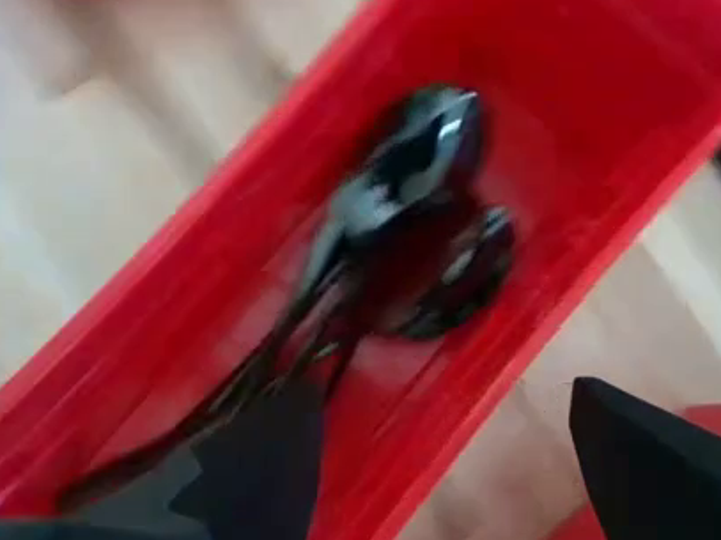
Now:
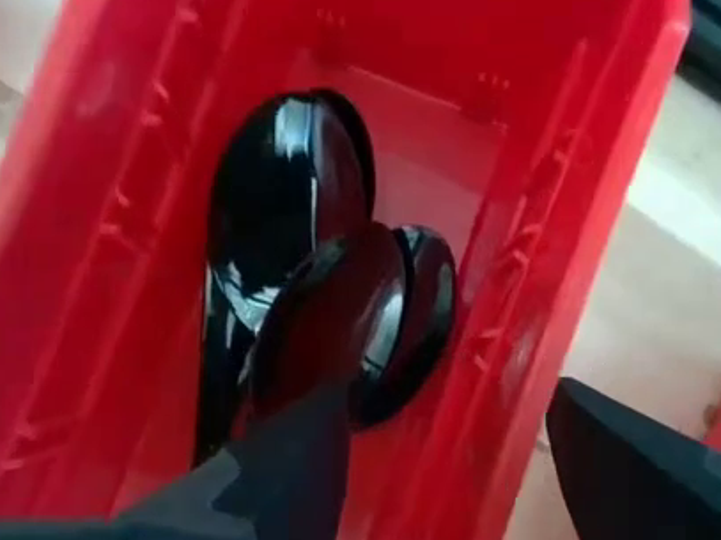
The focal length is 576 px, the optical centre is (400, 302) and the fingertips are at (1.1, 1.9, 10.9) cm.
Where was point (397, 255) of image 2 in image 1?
[478, 223]
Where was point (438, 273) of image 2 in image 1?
[501, 247]
